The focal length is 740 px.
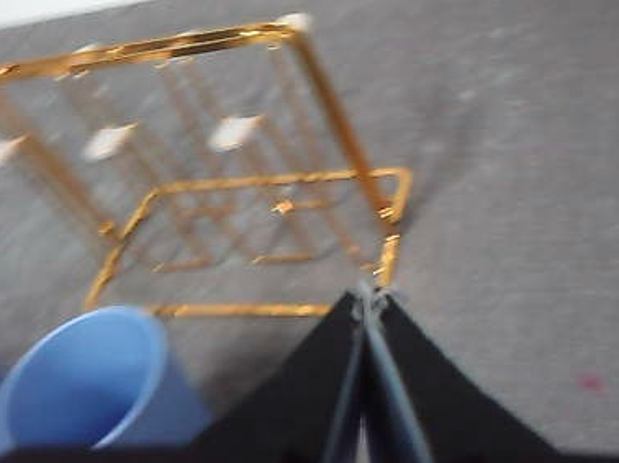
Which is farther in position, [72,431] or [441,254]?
[441,254]

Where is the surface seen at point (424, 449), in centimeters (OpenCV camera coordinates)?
(1.3, 2.3, 8.2)

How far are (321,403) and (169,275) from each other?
0.46m

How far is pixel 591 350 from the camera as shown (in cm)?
38.1

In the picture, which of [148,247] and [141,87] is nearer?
[148,247]

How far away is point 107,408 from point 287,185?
21.4cm

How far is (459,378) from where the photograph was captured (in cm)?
9.8

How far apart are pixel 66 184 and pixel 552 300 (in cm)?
32.9

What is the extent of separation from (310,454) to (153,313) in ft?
1.50

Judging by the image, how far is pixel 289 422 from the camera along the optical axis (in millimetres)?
87

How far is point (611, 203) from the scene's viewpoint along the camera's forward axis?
437mm

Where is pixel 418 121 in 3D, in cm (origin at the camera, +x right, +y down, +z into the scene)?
(8.3, -8.4, 55.8)

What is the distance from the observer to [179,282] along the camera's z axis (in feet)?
1.75

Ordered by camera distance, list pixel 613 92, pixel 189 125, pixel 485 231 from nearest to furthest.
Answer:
1. pixel 485 231
2. pixel 613 92
3. pixel 189 125

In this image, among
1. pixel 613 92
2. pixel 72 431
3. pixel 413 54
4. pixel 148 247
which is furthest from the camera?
pixel 413 54

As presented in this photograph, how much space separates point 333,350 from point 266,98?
1.868ft

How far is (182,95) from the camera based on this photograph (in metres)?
0.71

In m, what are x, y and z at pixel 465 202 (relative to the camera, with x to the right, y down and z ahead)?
(0.104, -0.019, 0.484)

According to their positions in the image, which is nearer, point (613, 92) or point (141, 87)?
point (613, 92)

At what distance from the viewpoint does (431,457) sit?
8.0 centimetres

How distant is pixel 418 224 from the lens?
19.15 inches

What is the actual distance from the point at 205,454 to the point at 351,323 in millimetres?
56

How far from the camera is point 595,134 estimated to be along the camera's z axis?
0.48m
